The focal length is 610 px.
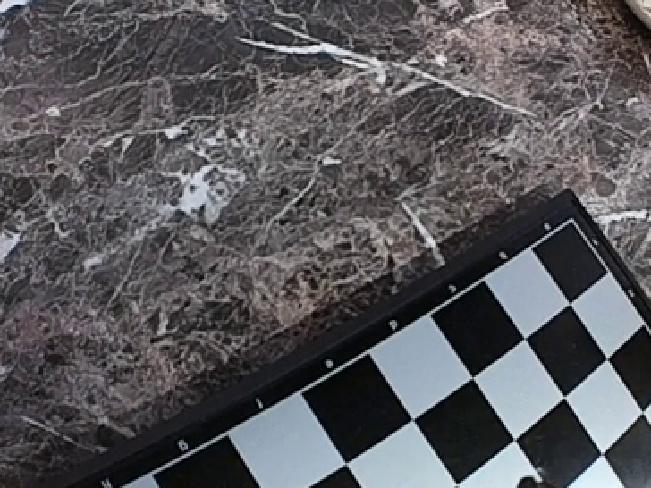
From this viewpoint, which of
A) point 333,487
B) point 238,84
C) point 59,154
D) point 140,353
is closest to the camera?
point 333,487

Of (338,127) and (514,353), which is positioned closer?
(514,353)

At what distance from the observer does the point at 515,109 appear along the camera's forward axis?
0.33 meters

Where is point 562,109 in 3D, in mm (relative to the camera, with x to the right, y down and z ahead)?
(140, -78, 339)

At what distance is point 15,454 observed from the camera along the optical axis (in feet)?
0.69

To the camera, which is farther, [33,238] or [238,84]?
[238,84]

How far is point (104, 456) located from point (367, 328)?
11.3 centimetres

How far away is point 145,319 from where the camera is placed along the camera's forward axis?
0.24m

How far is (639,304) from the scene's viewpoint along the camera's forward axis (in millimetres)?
274

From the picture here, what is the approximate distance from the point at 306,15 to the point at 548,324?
208 millimetres

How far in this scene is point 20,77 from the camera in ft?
0.90

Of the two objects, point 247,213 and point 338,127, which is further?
point 338,127

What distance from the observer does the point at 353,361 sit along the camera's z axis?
0.24 m

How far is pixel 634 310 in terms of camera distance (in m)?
0.27

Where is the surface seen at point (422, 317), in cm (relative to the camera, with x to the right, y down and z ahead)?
(4.0, 3.0, 24.9)

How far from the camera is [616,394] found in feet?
0.82

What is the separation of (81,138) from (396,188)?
0.15 m

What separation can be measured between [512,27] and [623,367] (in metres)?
0.22

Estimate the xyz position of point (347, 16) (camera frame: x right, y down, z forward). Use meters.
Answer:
(0.012, -0.129, 0.333)

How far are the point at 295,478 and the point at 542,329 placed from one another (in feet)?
0.41

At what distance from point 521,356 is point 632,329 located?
6.5 centimetres

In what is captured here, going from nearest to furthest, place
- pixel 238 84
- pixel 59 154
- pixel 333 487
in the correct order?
pixel 333 487
pixel 59 154
pixel 238 84

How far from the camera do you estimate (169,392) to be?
0.763 feet
